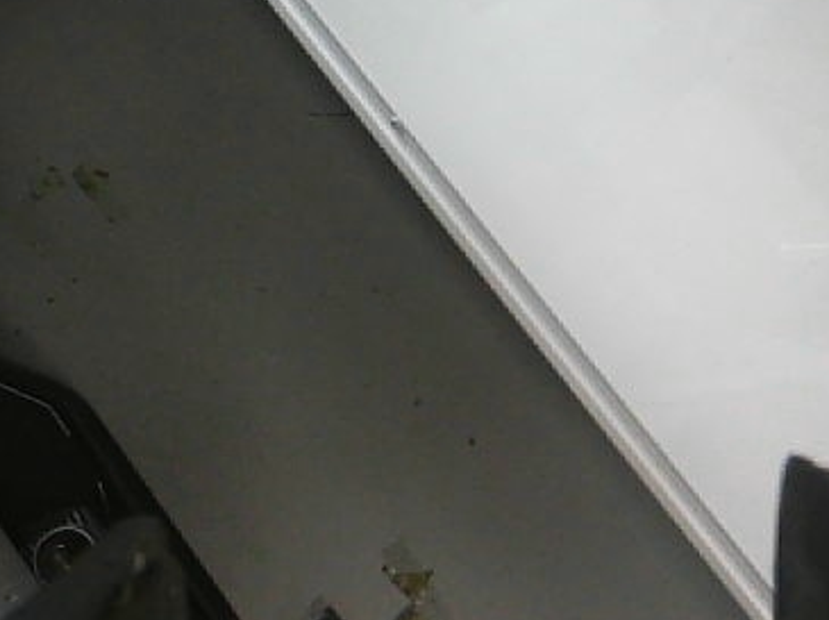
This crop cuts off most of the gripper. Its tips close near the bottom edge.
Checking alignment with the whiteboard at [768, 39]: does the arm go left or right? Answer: Right, I think.
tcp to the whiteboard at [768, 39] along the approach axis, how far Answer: 26.5 centimeters along the approach axis.
